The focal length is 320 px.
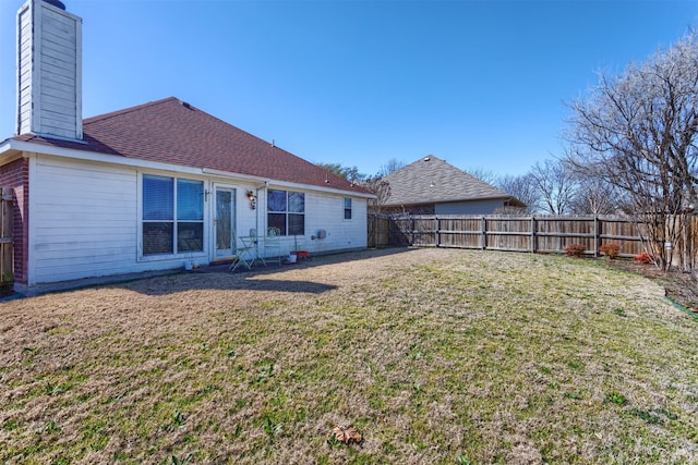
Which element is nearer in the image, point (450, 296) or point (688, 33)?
point (450, 296)

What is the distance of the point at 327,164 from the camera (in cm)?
2620

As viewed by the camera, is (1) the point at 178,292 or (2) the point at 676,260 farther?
(2) the point at 676,260

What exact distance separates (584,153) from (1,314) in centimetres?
1382

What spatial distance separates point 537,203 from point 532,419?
35011 mm

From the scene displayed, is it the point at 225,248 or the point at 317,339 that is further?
the point at 225,248

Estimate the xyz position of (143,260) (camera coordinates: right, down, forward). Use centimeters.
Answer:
(-432, 60, 669)

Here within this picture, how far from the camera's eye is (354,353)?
319cm

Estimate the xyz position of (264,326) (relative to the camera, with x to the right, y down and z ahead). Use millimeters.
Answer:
(-980, 1088, 3693)

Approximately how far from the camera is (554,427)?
2.25 metres

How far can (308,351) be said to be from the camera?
10.5ft

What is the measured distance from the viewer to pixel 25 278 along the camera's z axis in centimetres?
524

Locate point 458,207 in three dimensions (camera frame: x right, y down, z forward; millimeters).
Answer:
(6169, -1412, 17922)

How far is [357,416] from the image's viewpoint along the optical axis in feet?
7.64

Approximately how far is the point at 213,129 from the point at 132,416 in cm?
1024

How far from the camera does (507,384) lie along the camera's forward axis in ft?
8.99

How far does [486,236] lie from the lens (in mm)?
13125

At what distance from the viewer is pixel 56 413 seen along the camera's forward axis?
2.26m

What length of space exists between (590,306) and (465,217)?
8836 mm

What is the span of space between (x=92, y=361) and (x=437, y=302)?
411 centimetres

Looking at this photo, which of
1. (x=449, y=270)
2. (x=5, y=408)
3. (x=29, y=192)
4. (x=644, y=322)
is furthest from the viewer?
(x=449, y=270)

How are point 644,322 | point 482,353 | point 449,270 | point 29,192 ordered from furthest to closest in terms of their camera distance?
1. point 449,270
2. point 29,192
3. point 644,322
4. point 482,353

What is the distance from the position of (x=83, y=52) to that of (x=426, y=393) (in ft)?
27.7
